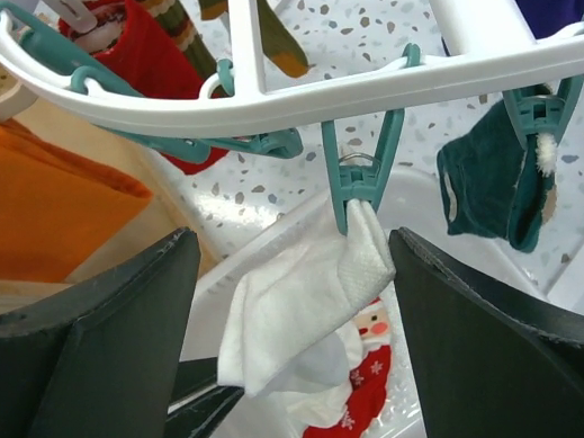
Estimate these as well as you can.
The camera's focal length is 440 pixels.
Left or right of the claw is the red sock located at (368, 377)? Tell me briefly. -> right
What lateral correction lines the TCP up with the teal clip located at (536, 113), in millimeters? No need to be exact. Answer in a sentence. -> That's 86 mm right.
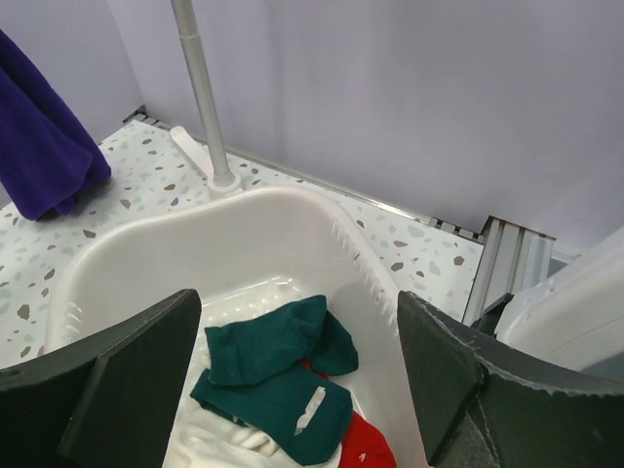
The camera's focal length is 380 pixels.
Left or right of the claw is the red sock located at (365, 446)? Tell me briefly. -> right
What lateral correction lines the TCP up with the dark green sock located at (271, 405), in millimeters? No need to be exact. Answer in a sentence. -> That's 37 mm left.
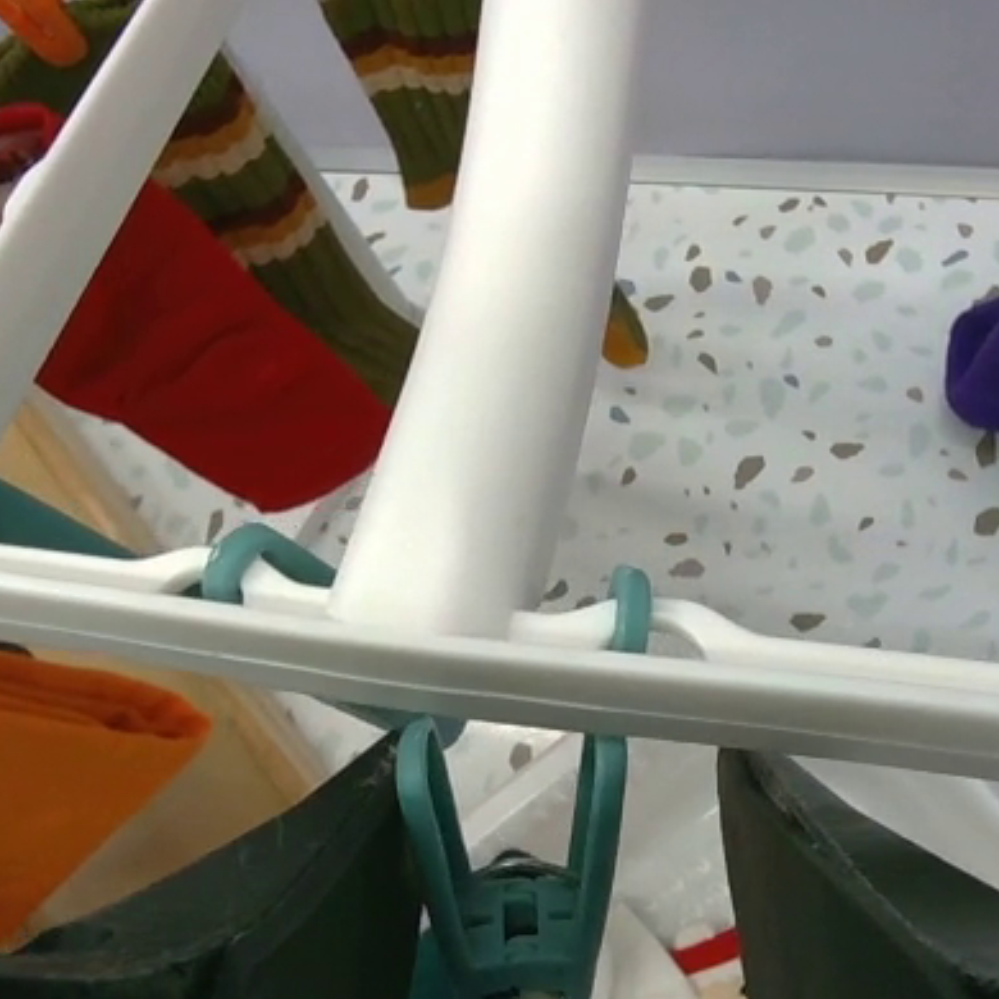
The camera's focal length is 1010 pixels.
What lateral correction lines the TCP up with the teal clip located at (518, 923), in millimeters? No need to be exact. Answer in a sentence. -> That's 7 mm left.
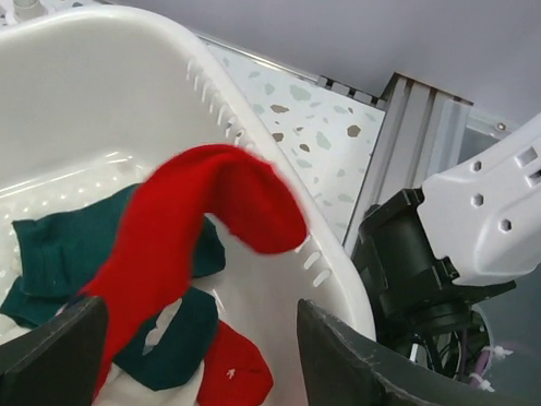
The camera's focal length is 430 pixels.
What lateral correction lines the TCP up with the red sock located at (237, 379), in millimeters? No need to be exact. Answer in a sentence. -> That's 19 mm right.
